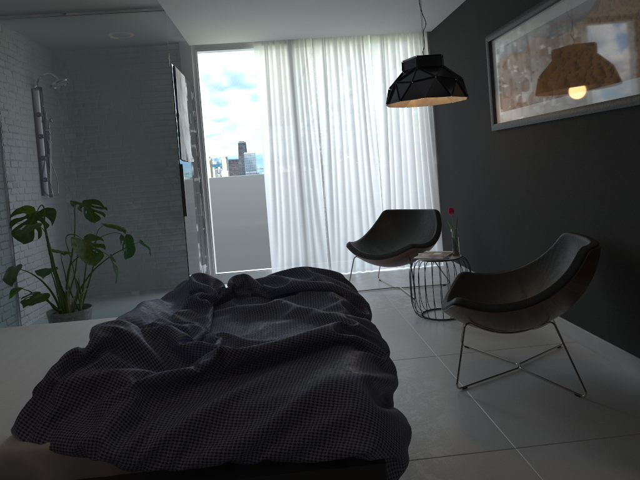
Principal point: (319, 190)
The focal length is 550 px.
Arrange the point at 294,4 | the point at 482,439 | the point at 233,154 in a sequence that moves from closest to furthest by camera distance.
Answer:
1. the point at 482,439
2. the point at 294,4
3. the point at 233,154

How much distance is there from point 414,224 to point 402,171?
81cm

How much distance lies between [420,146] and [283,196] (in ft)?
5.13

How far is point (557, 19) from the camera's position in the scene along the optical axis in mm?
3230

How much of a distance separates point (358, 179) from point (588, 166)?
2.97 m

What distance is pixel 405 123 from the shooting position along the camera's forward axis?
5899mm

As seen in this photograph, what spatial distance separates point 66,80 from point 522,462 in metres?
4.18

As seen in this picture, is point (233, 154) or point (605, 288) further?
point (233, 154)

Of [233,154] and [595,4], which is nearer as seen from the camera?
[595,4]

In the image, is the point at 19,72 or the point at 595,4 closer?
the point at 595,4

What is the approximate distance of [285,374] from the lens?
1.76 metres

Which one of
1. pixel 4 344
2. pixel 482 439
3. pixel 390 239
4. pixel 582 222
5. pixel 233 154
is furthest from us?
pixel 233 154

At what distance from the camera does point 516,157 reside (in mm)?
3946

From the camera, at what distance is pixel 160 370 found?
1877 mm

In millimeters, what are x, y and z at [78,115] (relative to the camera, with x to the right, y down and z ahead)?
(-1973, -616, 4510)

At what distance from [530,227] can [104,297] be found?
3.39 metres

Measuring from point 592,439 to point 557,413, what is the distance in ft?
0.78

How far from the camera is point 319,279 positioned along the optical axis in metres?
2.73

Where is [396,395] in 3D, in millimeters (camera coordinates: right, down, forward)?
(381, 1018, 2746)

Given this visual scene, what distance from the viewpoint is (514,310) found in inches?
102

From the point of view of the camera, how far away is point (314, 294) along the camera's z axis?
99.5 inches

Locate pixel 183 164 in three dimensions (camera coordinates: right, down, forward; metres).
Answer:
(-1.18, -0.23, 4.76)

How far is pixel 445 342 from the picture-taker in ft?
11.4
